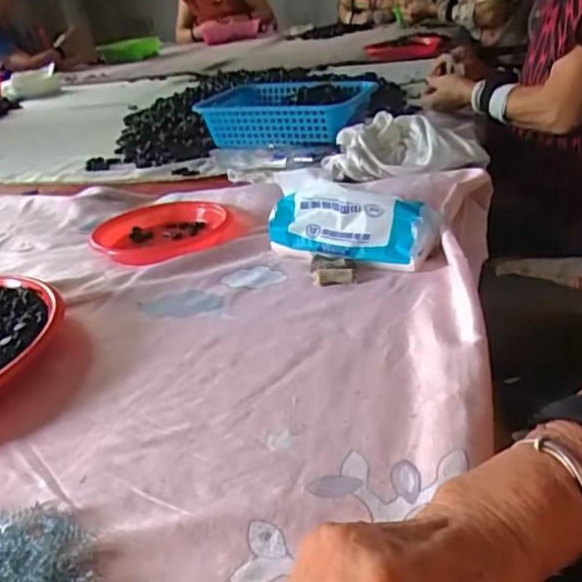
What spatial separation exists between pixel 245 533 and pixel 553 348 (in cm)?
102.4

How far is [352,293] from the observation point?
1.703 ft

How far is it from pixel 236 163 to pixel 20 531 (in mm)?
731

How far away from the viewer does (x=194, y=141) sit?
111.5cm

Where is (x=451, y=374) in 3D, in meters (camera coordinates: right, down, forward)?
(0.109, 0.057, 0.382)

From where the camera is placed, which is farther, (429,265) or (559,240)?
(559,240)

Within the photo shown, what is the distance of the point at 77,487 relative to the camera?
13.70 inches

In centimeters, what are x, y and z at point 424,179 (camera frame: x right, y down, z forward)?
(16.1, -13.4, 67.8)

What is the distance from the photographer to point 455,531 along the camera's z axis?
0.22m

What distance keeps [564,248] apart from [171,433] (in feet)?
3.14

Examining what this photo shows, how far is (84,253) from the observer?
671 millimetres

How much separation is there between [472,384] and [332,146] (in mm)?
654

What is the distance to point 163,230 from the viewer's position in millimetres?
721

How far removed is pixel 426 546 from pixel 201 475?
17.4 cm

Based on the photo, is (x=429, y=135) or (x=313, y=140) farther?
(x=313, y=140)

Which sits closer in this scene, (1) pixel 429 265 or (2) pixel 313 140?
(1) pixel 429 265

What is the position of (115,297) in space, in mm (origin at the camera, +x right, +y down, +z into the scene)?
(-171, 6, 557)

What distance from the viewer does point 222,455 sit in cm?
35.6

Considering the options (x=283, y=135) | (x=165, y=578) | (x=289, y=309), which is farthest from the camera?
(x=283, y=135)

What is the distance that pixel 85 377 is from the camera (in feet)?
1.48

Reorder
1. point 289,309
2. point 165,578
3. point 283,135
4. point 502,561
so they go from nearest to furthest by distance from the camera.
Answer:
point 502,561
point 165,578
point 289,309
point 283,135

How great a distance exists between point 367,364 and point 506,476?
0.581 ft

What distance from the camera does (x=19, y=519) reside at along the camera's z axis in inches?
12.78
